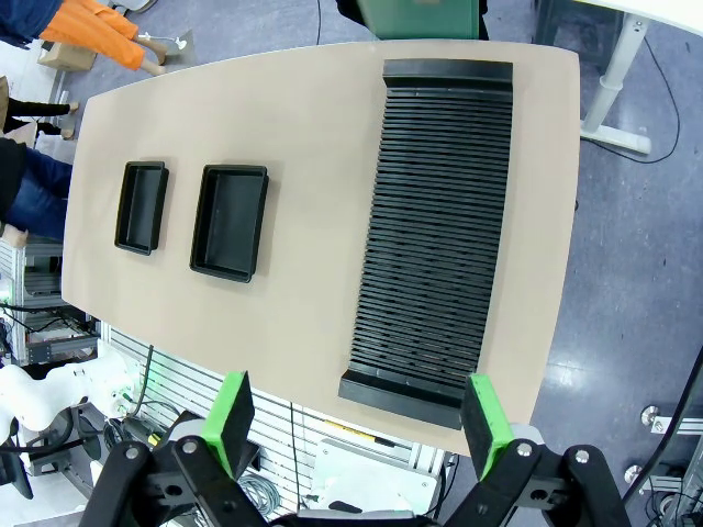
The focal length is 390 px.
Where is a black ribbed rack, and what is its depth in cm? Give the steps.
Position in the image: (433, 240)
Opposite edges: (369, 230), (497, 248)
Span in the image = √((497 - 369)² + (248 - 230)²) = 129 px
Actual span ≈ 17.6 cm
Depth = focal length · actual span / span in the image = 390 · 17.6 / 129 = 53.2 cm
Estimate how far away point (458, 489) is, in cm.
135.9
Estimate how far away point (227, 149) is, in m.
0.666
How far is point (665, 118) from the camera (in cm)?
104.2
